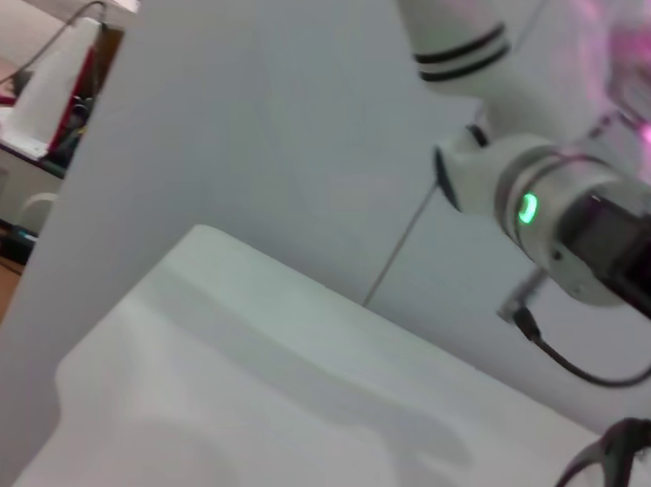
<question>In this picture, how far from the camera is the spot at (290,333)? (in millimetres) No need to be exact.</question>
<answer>About 644 millimetres.</answer>
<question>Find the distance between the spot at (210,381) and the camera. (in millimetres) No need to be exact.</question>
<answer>About 497 millimetres.</answer>
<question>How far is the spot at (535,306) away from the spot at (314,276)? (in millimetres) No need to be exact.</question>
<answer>About 257 millimetres.</answer>
